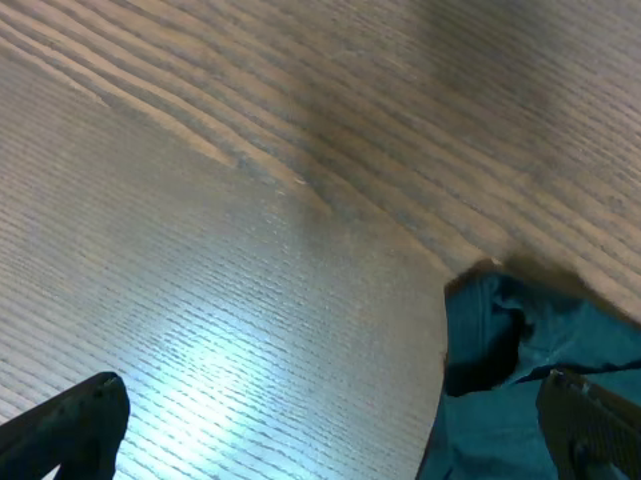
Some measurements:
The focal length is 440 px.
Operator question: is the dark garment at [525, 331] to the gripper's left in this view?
nope
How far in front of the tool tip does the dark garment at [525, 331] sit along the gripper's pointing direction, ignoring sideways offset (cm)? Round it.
11 cm
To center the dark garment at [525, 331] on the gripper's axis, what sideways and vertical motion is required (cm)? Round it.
right: 10 cm, down: 7 cm
